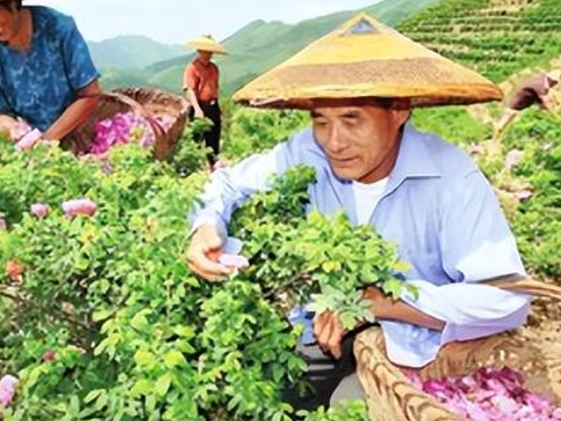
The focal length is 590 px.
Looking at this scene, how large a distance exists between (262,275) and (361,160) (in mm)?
458

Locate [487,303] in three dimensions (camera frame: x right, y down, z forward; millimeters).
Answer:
(537, 243, 1598)

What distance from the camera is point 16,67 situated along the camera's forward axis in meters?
2.76

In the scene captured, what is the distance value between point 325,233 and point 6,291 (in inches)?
45.7

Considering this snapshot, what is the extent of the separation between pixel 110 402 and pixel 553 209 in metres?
4.27

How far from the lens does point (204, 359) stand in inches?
57.8

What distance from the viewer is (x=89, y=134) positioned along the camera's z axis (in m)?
2.97

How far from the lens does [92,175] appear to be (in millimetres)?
2113

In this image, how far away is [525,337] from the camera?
2.17 m

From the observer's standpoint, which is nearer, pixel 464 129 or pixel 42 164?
pixel 42 164

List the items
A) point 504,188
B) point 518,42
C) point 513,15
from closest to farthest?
1. point 504,188
2. point 518,42
3. point 513,15

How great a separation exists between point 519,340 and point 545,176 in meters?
3.46

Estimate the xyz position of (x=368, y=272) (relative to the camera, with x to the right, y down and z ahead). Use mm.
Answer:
(205, 146, 1421)

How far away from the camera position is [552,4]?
1433 inches

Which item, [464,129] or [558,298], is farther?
[464,129]

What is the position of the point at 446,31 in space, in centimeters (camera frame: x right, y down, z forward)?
(1088, -1175, 3970)

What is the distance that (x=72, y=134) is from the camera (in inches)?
114

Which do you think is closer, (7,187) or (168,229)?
(168,229)

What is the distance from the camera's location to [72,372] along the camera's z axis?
198cm

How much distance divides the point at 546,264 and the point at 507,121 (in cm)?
554

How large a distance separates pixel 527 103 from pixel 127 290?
9990 millimetres

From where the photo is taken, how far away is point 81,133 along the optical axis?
293cm

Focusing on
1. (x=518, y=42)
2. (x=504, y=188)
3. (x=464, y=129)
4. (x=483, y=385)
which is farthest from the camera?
(x=518, y=42)
